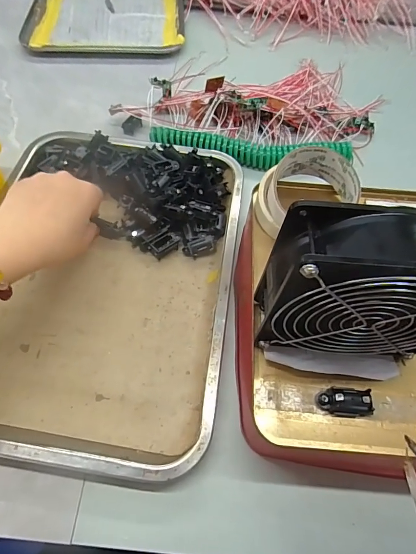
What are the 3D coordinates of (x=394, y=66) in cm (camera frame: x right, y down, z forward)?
(30.2, -34.2, 57.7)

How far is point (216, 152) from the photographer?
17.09 inches

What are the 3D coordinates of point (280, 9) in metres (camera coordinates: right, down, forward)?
(0.123, -0.460, 0.602)

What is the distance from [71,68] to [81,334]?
0.433 meters

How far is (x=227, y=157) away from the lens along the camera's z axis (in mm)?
427

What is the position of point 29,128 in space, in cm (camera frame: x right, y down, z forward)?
(-24.0, -20.1, 47.2)

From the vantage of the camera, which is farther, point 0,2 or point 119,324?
point 0,2

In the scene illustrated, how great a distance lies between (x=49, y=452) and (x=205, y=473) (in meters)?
0.119

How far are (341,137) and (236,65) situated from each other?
22.6cm

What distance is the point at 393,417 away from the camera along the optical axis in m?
0.255

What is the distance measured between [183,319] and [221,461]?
0.123 m

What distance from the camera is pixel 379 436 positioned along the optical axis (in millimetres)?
249

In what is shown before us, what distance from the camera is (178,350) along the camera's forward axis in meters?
0.333

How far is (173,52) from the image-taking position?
568mm

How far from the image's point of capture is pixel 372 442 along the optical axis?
0.813 feet

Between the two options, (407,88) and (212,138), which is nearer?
(212,138)

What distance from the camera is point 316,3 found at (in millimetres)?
591

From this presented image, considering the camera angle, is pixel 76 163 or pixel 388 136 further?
pixel 388 136

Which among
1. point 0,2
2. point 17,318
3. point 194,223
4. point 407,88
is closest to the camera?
point 17,318

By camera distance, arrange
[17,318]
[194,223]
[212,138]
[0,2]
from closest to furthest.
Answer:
[17,318]
[194,223]
[212,138]
[0,2]

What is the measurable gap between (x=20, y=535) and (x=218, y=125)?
1.519 ft

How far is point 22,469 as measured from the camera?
0.284 meters

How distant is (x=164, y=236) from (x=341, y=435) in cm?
23.7
